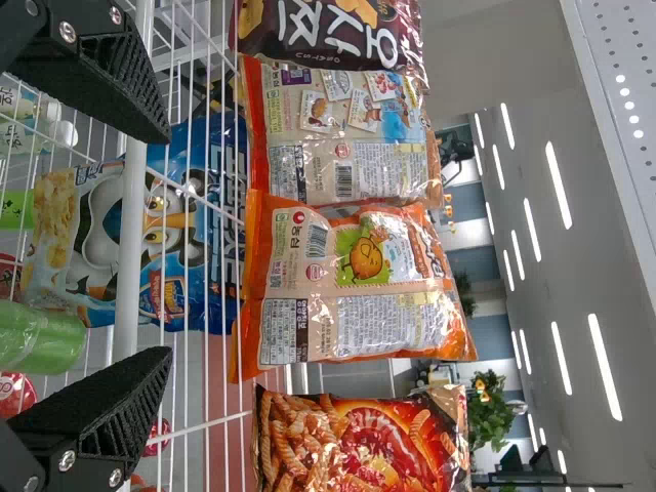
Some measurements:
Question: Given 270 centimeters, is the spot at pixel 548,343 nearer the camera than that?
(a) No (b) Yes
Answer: a

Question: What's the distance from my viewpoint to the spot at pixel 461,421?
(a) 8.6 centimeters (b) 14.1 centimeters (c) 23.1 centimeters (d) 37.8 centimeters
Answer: d

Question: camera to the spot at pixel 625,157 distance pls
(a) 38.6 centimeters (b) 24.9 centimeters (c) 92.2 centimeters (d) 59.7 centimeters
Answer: a

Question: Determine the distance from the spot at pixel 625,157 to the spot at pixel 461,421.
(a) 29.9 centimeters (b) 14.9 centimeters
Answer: a

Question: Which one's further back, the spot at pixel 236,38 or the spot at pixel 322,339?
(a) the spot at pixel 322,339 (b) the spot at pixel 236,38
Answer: b

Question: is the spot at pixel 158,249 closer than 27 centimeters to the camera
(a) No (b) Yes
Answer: a

